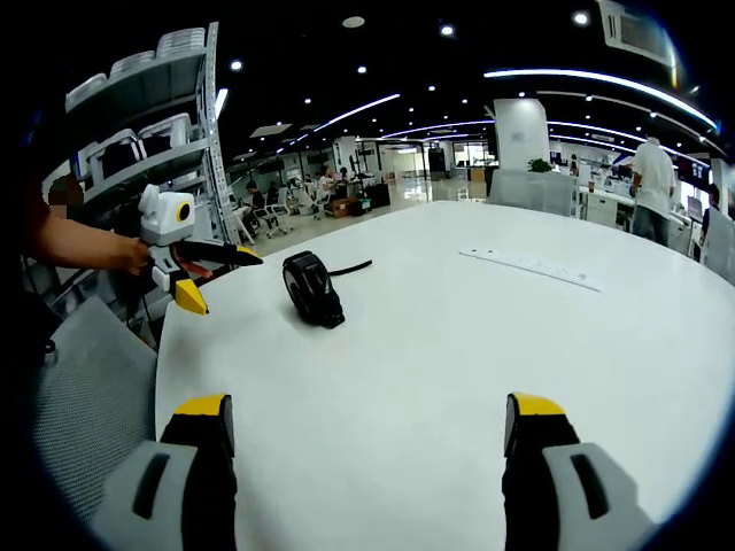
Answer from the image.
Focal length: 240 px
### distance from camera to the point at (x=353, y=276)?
44.0 cm

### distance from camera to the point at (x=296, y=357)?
26.2 cm

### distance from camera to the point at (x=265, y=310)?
37.0 cm

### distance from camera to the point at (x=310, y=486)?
12.8 cm

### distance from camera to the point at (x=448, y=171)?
522.9 cm

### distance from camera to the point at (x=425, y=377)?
21.5 cm

